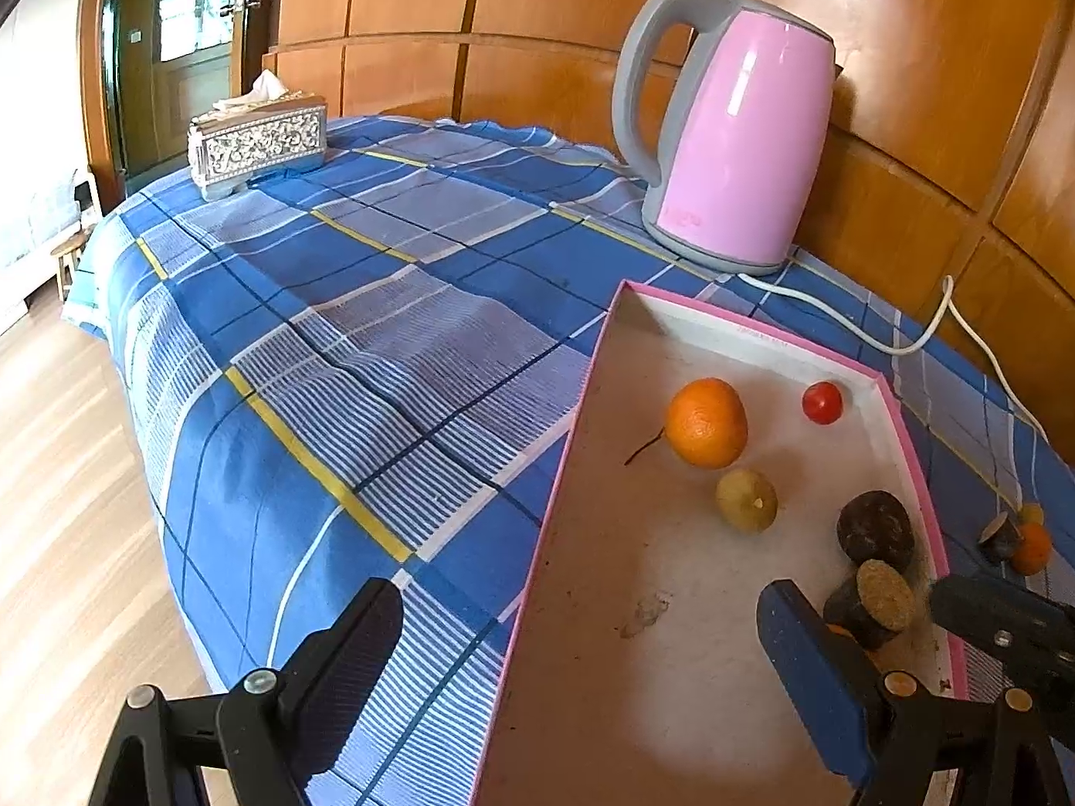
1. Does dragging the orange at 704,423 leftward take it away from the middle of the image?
No
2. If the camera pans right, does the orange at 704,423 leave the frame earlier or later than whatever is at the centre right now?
Later
